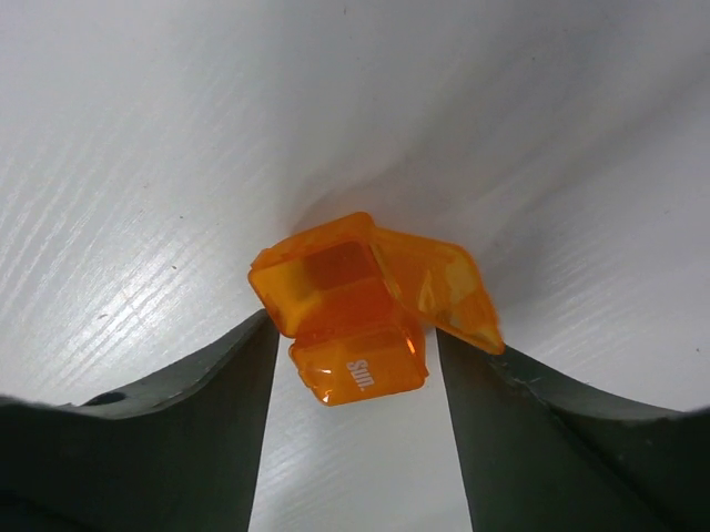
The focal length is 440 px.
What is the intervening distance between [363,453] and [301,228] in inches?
4.22

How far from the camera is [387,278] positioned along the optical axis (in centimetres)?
11.5

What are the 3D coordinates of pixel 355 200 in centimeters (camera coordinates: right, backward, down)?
(-0.1, -13.5, -2.1)

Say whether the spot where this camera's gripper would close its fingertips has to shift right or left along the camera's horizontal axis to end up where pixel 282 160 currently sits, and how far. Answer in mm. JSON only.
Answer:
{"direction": "left", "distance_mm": 22}

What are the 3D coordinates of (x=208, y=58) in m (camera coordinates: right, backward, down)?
(-0.043, -0.122, -0.060)

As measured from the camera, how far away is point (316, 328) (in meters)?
0.128

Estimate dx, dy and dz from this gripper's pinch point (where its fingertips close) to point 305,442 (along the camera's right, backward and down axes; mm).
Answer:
(-23, -42, 60)

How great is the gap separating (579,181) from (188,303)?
0.458 ft

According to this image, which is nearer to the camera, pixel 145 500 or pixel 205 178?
pixel 145 500

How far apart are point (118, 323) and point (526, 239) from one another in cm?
15.9

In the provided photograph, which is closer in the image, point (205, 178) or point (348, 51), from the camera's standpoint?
point (348, 51)

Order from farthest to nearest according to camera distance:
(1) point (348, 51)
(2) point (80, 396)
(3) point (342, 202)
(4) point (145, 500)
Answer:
1. (2) point (80, 396)
2. (3) point (342, 202)
3. (1) point (348, 51)
4. (4) point (145, 500)

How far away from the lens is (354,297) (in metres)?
0.122

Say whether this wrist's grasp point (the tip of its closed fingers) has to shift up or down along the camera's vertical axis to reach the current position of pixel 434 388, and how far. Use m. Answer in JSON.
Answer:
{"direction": "down", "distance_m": 0.029}

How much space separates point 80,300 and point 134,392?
120mm

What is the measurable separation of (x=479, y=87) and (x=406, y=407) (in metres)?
0.119

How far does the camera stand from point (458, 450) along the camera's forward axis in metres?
0.119

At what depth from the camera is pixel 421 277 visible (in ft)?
0.367

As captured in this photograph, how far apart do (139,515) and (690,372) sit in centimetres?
16.5

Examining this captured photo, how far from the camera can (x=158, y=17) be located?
118mm

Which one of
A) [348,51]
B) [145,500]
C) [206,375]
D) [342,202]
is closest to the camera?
[145,500]

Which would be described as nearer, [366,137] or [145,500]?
[145,500]

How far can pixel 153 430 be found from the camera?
0.060 meters

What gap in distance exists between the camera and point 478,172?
12.5 centimetres

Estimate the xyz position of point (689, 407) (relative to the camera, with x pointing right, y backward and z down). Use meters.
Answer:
(0.116, -0.151, 0.049)

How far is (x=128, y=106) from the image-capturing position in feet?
0.433

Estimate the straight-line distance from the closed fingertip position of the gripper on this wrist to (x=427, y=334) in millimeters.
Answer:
26
